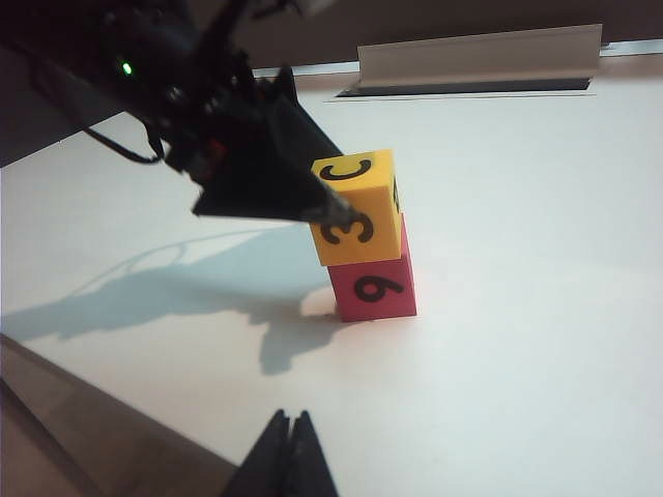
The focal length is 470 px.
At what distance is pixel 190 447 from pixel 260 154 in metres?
0.171

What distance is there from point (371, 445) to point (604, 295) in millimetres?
171

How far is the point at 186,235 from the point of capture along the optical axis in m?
0.475

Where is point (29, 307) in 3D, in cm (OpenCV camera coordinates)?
(-27.5, 5.4, 42.3)

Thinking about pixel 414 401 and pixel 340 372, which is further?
pixel 340 372

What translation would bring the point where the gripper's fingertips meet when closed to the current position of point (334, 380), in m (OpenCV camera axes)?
(0.007, 0.042, 0.184)

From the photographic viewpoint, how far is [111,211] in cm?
56.7

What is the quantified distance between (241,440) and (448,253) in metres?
0.198

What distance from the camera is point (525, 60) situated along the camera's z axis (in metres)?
0.672

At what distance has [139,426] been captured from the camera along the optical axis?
0.296 metres

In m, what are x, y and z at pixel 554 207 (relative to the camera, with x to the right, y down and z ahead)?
(0.175, -0.032, 0.381)

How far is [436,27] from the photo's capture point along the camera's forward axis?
0.744 m

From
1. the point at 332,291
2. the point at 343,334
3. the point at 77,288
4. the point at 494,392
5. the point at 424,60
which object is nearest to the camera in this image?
the point at 494,392

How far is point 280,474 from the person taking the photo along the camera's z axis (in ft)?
0.283

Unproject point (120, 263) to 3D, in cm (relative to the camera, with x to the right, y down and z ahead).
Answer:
(-20.8, 1.6, 45.5)

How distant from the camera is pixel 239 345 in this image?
32.3 centimetres

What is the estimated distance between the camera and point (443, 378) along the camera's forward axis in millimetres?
265

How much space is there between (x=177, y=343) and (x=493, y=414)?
21.7 cm

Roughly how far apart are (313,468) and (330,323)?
0.796 ft

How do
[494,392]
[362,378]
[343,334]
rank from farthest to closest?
[343,334], [362,378], [494,392]

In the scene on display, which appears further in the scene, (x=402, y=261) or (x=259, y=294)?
(x=259, y=294)

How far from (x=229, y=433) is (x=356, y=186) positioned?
15.5cm

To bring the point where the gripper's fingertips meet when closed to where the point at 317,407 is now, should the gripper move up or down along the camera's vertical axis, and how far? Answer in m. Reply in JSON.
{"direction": "down", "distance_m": 0.053}

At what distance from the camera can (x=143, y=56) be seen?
0.226m

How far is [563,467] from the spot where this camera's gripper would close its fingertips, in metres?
0.171

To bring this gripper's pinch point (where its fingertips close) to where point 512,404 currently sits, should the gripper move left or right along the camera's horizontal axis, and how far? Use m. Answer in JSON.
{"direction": "right", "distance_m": 0.099}

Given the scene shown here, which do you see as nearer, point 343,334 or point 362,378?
point 362,378
